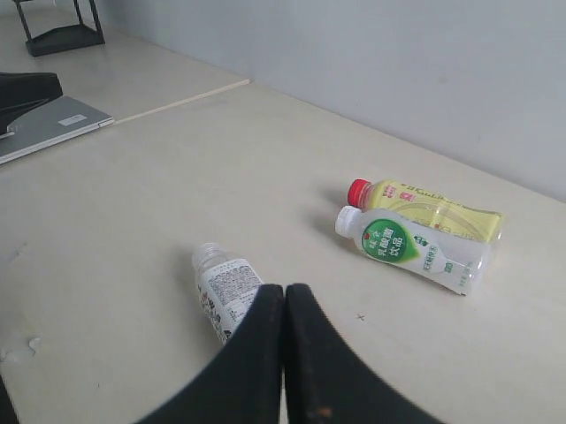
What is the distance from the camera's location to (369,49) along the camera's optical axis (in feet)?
2.683

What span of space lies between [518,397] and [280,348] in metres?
0.411

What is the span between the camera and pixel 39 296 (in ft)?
1.725

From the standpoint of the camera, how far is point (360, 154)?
79.9cm

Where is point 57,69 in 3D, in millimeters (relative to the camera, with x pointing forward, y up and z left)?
(1226, 350, 626)

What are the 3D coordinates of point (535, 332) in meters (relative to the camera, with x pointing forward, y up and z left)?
(0.469, -0.147, -0.271)

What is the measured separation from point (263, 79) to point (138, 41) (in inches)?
22.68

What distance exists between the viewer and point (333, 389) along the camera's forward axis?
2.74 inches

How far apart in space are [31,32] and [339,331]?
1.606 meters

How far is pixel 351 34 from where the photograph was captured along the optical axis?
2.724ft

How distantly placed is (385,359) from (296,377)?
0.396m

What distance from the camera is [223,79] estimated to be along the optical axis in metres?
1.128

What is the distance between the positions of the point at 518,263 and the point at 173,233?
458 millimetres

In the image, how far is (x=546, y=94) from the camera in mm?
633

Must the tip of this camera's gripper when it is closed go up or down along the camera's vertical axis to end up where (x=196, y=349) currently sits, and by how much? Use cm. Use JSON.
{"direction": "down", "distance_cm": 12.8}

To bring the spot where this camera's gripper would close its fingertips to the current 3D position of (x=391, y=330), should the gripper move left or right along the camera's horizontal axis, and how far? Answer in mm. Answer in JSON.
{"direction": "right", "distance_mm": 117}

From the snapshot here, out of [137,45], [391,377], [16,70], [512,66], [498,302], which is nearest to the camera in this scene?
[391,377]

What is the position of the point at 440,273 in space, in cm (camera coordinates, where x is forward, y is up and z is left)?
(49.3, -8.8, -17.9)

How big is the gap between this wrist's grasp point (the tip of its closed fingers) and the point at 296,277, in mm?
429

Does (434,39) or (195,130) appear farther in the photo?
(195,130)

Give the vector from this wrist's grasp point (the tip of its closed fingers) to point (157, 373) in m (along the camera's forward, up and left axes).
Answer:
(0.316, -0.143, 0.124)

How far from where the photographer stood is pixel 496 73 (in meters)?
0.671

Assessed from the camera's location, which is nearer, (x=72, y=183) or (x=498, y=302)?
(x=498, y=302)

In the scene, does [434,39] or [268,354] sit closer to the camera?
[268,354]

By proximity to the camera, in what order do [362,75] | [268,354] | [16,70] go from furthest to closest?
[16,70] > [362,75] > [268,354]

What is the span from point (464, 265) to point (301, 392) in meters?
0.453

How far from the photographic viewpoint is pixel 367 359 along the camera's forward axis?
0.444 metres
